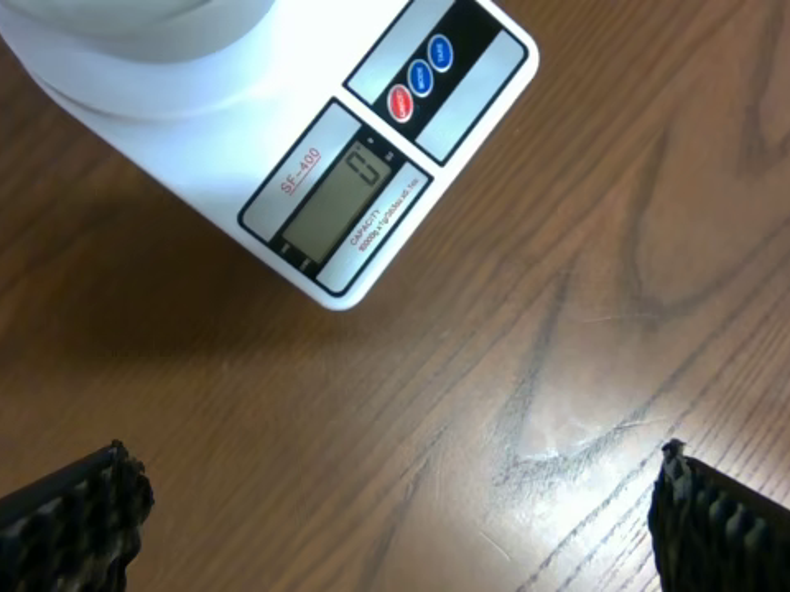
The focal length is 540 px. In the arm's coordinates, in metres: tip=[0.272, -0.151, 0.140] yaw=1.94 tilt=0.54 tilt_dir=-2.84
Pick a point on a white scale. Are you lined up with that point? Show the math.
White scale: at (310, 132)
Going straight down, the gripper lands at: (389, 399)
Error right in the picture ≈ -0.036 m
Error up in the picture ≈ 0.113 m
Picture right, in the arm's axes = (cos(yaw), sin(yaw)) = (cos(1.94), sin(1.94)) = (-0.361, 0.933)
Picture up, in the arm's axes = (-sin(yaw), cos(yaw)) = (-0.933, -0.361)
Move = error right * picture right + error up * picture up = -0.036 * (-0.361, 0.933) + 0.113 * (-0.933, -0.361) = (-0.092, -0.074) m
Target = tip + move = (0.272, -0.151) + (-0.092, -0.074) = (0.180, -0.225) m
Distance to move = sqrt((-0.092)^2 + (-0.074)^2) = 0.118 m
Lined up (within 0.02 m)? 0.118 >= 0.02, so no
